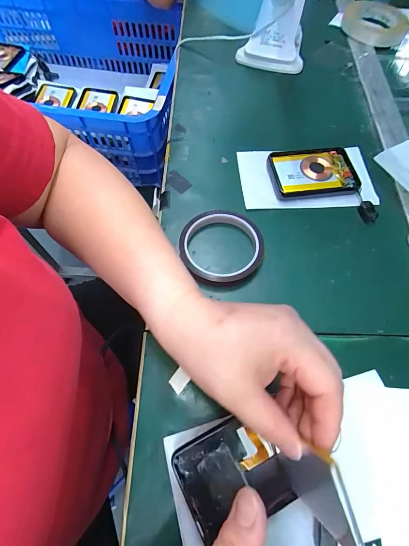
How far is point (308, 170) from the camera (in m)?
0.38
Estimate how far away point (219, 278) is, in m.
0.33
